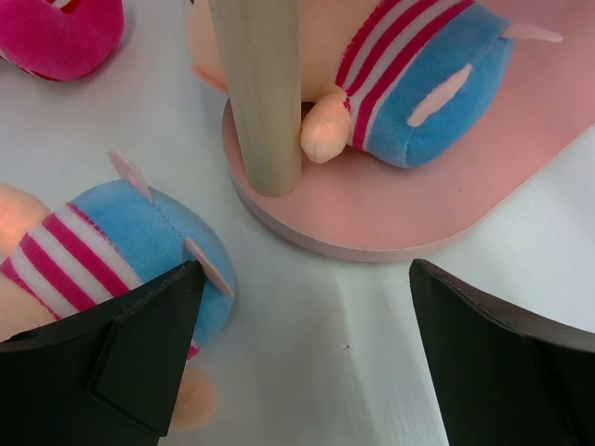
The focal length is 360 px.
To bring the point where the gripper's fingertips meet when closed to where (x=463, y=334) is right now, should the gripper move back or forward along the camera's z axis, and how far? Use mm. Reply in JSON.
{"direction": "back", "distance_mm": 51}

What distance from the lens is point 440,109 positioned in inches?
5.94

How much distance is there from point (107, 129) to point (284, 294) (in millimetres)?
175

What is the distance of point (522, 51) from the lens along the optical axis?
25.9 centimetres

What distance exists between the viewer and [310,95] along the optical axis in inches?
6.81

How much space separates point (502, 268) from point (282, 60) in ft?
0.547

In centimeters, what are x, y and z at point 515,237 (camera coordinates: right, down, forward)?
(12.8, 0.8, 21.6)

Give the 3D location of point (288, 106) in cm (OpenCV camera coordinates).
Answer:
(-0.6, -4.7, 14.6)

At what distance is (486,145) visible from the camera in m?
0.217

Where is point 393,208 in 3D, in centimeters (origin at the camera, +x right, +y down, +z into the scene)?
(4.9, -0.8, 19.5)

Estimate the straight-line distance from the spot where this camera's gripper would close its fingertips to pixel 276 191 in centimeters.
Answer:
5.9

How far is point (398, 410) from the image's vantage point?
171 mm

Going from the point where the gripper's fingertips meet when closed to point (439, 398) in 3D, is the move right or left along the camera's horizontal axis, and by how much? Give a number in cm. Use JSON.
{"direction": "right", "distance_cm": 4.4}

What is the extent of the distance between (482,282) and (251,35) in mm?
172

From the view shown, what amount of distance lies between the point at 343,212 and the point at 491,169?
3.64 inches

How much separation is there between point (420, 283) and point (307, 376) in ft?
0.261

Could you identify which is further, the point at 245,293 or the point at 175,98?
the point at 175,98

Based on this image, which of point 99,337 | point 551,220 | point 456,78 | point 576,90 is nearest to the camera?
point 99,337

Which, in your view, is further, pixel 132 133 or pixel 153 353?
pixel 132 133

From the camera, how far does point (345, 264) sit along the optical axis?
0.206 meters

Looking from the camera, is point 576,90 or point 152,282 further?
point 576,90

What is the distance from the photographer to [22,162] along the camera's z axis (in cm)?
24.1

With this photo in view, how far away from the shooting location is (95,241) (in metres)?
0.140

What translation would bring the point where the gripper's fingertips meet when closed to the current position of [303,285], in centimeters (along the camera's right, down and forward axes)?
(0.0, 1.5, 5.1)

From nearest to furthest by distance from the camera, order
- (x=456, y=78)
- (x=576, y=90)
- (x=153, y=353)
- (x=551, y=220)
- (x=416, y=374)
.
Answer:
(x=153, y=353)
(x=456, y=78)
(x=416, y=374)
(x=551, y=220)
(x=576, y=90)

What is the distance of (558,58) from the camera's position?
25.7 cm

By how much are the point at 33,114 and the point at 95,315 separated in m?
0.249
